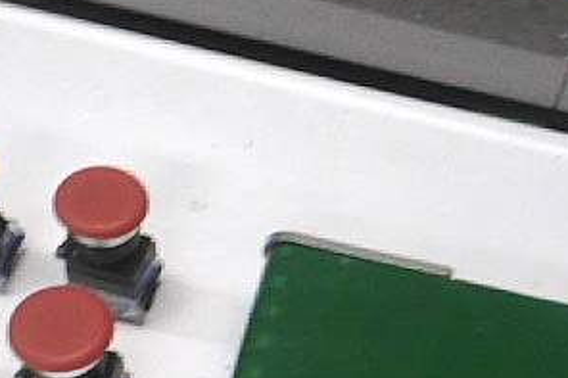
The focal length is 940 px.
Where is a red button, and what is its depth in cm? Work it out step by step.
Location: (62, 329)
Edges: (8, 330), (112, 330)
Apparent span = 112 - 8 = 104 px
Actual span ≈ 3.7 cm
Depth = focal length * actual span / apparent span = 940 * 3.7 / 104 = 33.4 cm
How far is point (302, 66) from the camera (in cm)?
55.7
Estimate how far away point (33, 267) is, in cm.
45.1
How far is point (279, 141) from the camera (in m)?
0.519
